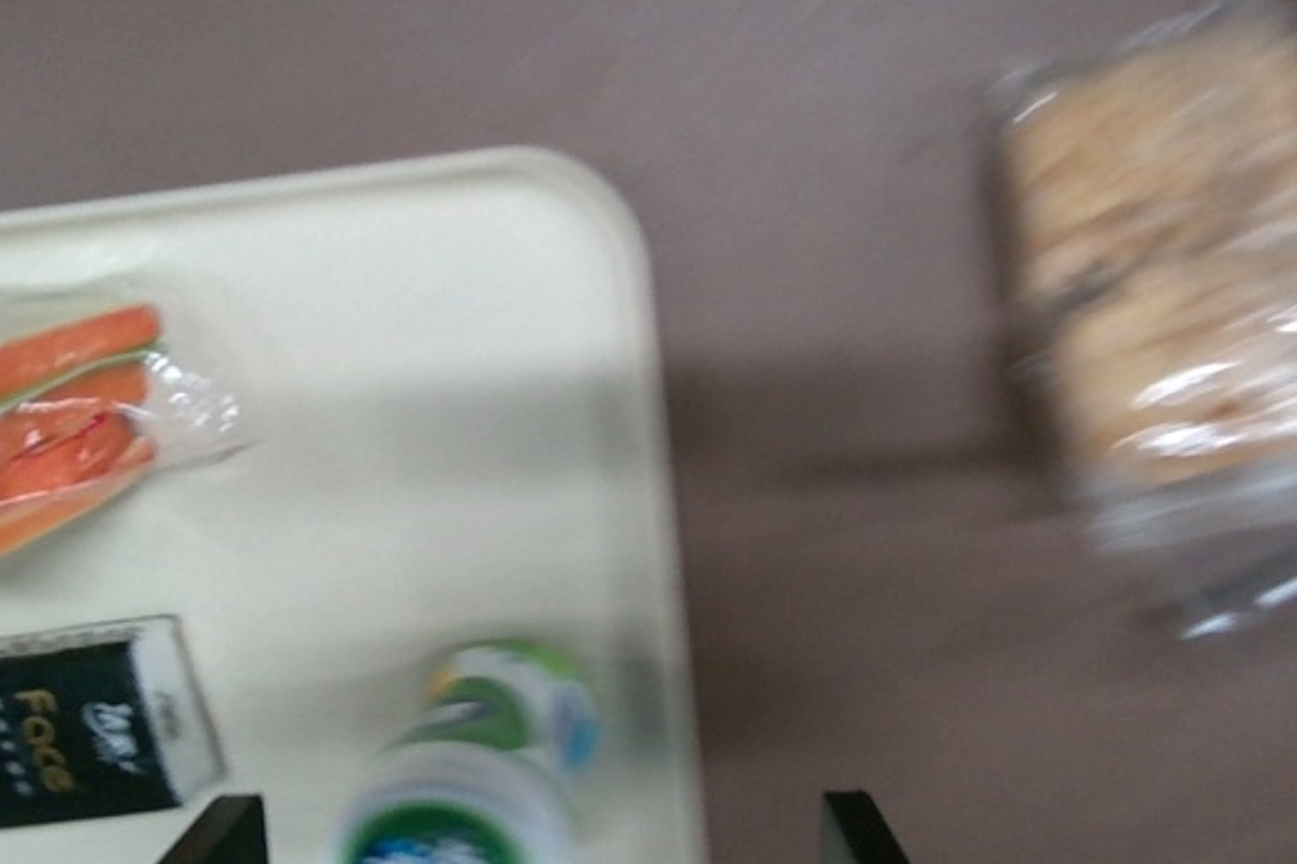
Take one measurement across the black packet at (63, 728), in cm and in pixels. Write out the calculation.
Real size ≈ 5.4 cm
Edge pixels: (50, 637), (77, 819)
Apparent size = sqrt((77 - 50)^2 + (819 - 637)^2) = 184 px
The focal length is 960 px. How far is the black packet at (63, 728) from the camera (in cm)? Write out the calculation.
Depth = focal length * real size / apparent size = 960 * 5.4 / 184 = 28.2 cm
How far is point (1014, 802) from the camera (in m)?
0.283
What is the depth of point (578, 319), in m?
0.261
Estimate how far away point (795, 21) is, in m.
0.241
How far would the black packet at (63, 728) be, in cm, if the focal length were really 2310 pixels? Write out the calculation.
Depth = focal length * real size / apparent size = 2310 * 5.4 / 184 = 67.8 cm
